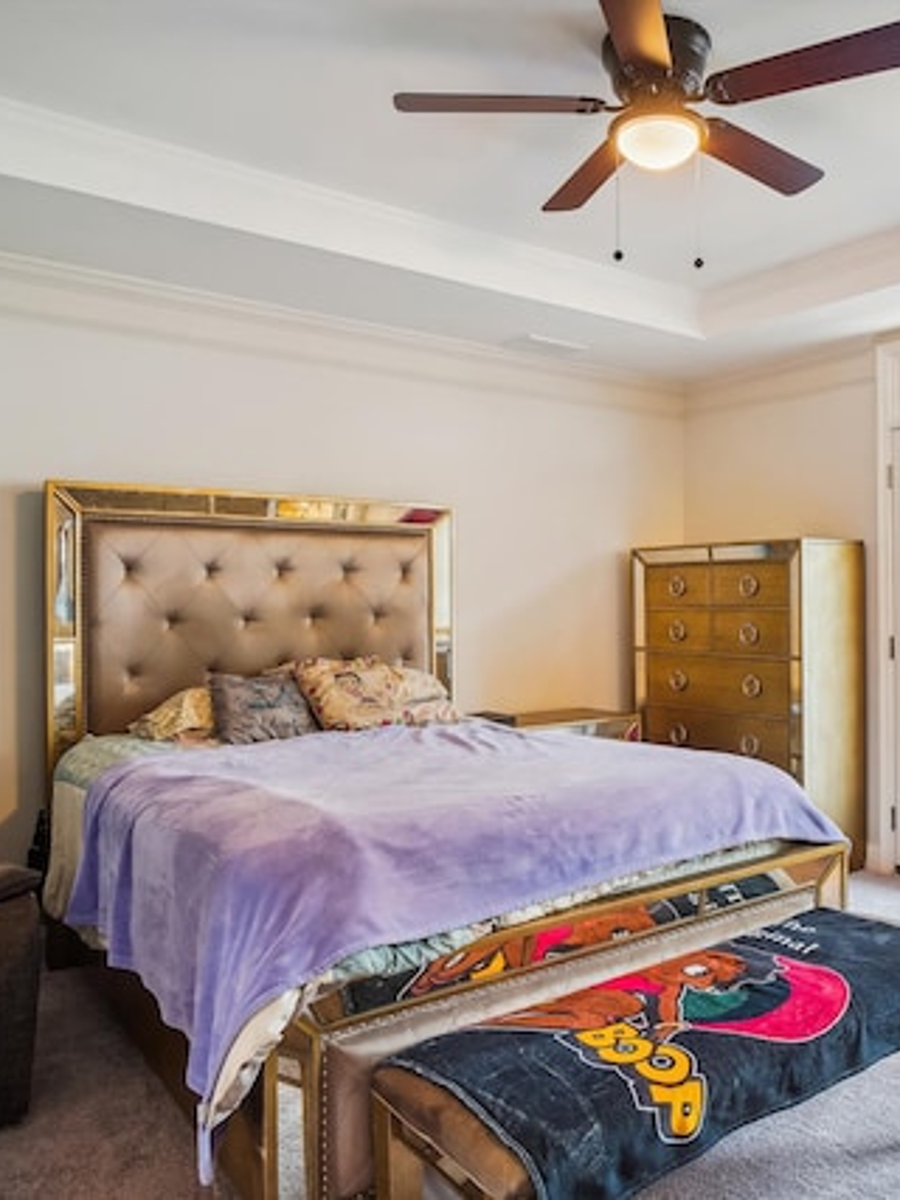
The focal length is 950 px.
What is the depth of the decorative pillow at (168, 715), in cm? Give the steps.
Endpoints: (129, 724), (214, 717)
Actual size: about 29.7 cm
Size in the image = sqrt((214 - 129)^2 + (724 - 717)^2) = 85 px
Distance from the camera = focal length * actual size / size in the image = 950 * 29.7 / 85 = 331.9 cm
